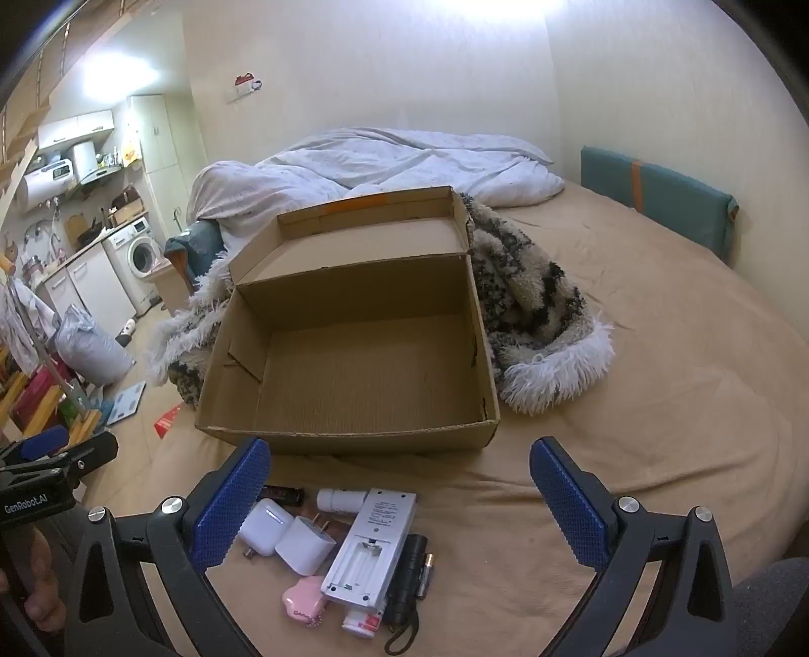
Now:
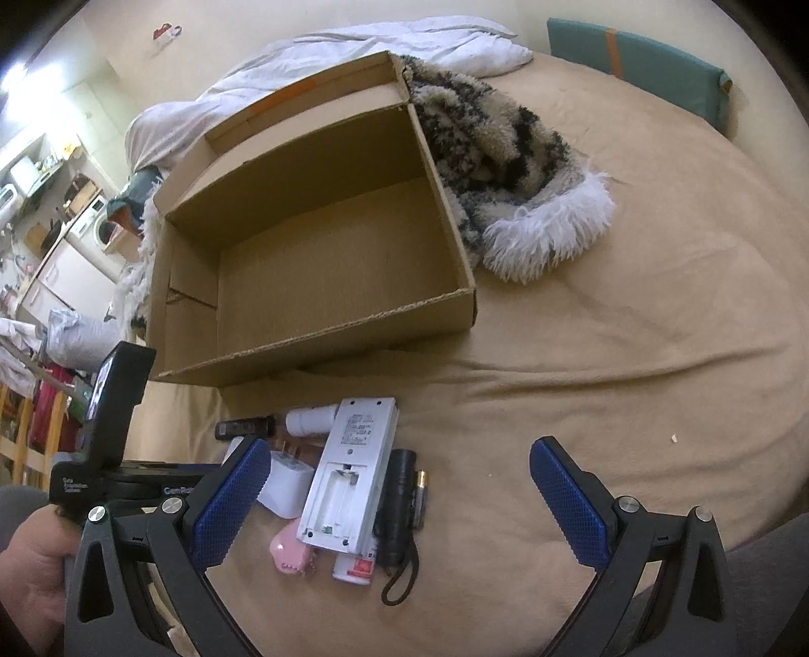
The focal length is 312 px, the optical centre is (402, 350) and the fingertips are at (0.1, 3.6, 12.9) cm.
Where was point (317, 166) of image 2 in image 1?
[381, 287]
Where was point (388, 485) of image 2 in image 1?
[402, 561]
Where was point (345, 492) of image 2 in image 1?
[367, 561]
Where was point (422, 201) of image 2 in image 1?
[459, 336]
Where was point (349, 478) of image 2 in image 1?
[371, 550]
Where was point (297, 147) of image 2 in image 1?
[370, 268]
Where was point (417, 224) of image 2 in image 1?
[452, 355]
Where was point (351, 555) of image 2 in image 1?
[368, 608]
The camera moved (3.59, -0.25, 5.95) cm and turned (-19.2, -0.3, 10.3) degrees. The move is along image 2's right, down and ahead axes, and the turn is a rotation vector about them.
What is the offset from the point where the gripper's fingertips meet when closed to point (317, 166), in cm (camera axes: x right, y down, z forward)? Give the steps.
Same point in image 1: (381, 287)
Lens distortion: too large to triangulate
Depth ~ 24.7 cm
Right of the camera ~ -8.0 cm
Down from the camera ~ -17.2 cm
Offset = (right, down, depth) - fingertips = (-8.0, -17.2, 24.7) - (0.1, 3.6, 12.9) = (-8.1, -20.8, 11.8) cm
Would closing now pinch that exact spot? no
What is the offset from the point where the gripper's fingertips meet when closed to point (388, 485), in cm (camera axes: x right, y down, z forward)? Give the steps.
Same point in image 1: (402, 561)
Lens distortion: too large to triangulate
Depth ~ 20.3 cm
Right of the camera ~ -1.0 cm
Down from the camera ~ 9.4 cm
Offset = (right, down, depth) - fingertips = (-1.0, 9.4, 20.3) - (0.1, 3.6, 12.9) = (-1.1, 5.8, 7.4) cm
Would closing now pinch that exact spot? no
